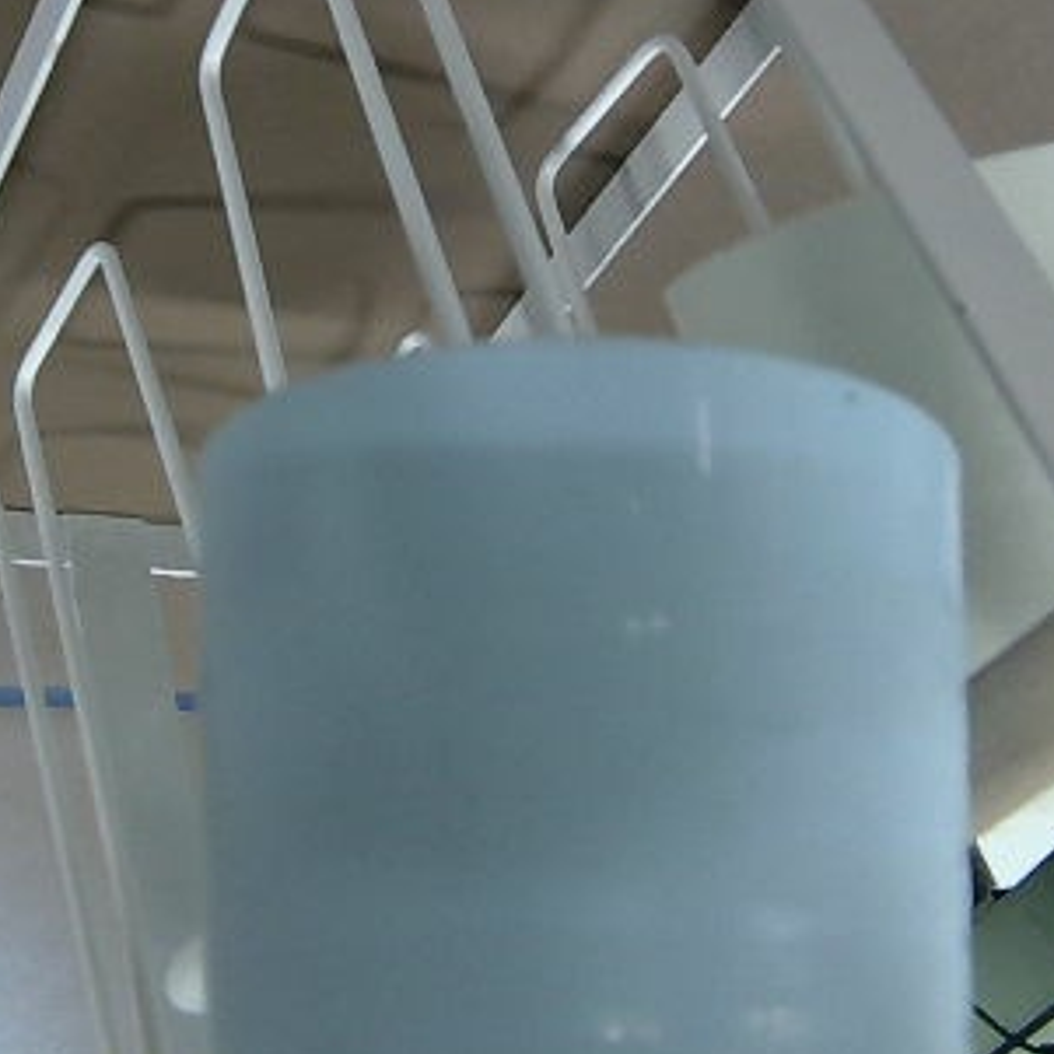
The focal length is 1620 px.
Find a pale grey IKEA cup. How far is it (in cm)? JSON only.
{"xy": [590, 712], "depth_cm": 10.6}
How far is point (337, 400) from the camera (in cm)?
11.5
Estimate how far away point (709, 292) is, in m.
0.218
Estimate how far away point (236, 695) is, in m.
0.123
